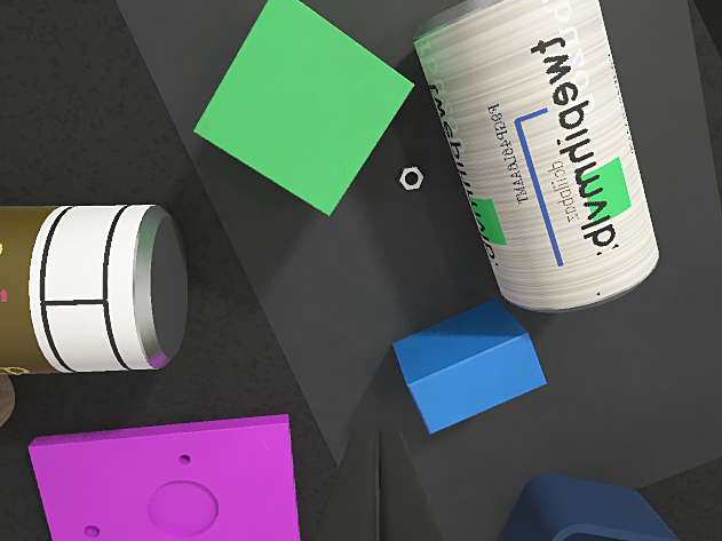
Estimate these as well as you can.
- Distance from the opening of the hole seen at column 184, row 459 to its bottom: 6mm
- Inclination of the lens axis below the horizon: 72°
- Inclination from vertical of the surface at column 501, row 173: 44°
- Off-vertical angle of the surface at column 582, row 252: 76°
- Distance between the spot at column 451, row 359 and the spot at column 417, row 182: 81mm
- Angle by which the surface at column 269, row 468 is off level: 0°
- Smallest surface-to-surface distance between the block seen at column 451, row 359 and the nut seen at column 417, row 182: 69mm
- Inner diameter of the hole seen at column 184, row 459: 6mm
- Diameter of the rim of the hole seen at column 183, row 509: 36mm
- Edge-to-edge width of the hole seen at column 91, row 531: 8mm
